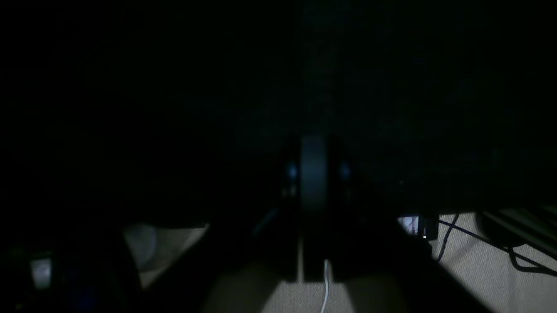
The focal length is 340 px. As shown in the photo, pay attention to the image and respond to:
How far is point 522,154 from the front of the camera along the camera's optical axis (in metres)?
0.141

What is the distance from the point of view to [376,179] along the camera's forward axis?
0.143 m

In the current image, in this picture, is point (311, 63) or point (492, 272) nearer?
point (311, 63)

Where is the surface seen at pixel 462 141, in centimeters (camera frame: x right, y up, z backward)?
(7.9, 0.6, -14.0)

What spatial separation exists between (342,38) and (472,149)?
0.239 feet

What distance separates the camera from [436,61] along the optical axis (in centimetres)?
13.4

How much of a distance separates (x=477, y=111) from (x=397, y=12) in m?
0.053

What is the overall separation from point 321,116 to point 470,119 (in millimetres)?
64

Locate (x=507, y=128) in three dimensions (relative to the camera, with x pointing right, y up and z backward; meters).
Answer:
(0.099, 0.012, -0.139)

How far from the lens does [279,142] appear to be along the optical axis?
5.51 inches

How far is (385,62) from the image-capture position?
135 mm

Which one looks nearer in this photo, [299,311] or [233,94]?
[233,94]

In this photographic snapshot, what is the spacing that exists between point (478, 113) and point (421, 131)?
2.6cm

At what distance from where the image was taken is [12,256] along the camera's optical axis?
0.141 meters

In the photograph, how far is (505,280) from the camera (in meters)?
0.879

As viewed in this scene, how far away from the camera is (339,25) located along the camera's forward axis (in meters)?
0.133

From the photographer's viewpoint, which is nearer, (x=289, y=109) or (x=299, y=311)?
(x=289, y=109)

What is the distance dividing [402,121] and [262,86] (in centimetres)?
5.9

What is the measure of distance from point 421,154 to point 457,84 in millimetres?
32

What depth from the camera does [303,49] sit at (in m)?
0.134

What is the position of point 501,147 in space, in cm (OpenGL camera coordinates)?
(9.7, 0.4, -14.0)
